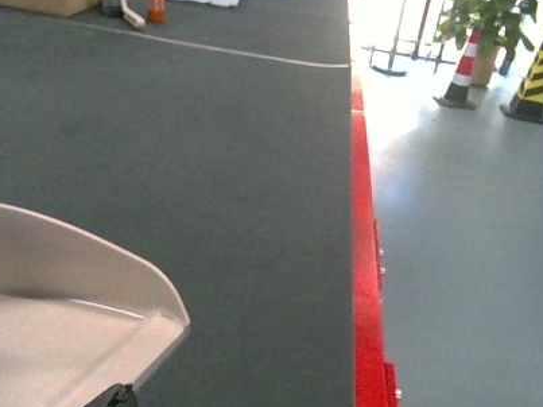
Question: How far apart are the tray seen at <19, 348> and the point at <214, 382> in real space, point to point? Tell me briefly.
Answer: About 0.197 metres apart.

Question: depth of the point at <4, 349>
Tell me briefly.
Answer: Roughly 0.290 metres from the viewpoint.

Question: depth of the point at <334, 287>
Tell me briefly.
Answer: The depth is 0.596 metres.

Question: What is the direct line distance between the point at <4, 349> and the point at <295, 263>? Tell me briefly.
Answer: About 0.380 metres apart.

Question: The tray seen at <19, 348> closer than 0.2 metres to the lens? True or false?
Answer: False

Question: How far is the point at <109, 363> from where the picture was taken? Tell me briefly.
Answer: Maybe 0.277 metres.

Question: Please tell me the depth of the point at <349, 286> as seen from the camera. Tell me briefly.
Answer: It's roughly 0.599 metres from the lens.

